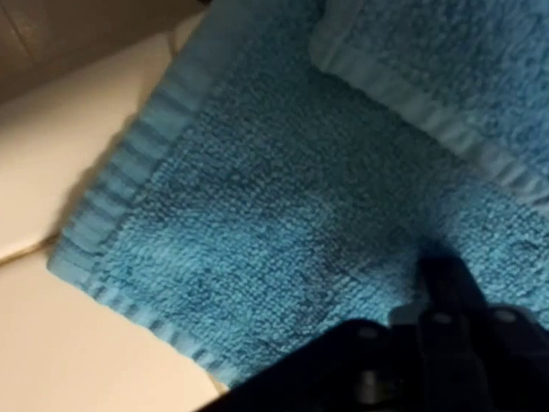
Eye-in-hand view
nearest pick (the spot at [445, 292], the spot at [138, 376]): The spot at [445, 292].
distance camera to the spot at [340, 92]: 0.152 metres.
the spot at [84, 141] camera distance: 0.170 metres.
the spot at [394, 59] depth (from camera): 0.139 metres.
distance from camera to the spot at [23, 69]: 1.141 metres.
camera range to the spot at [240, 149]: 0.163 metres.
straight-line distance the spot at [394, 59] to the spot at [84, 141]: 0.095 metres.
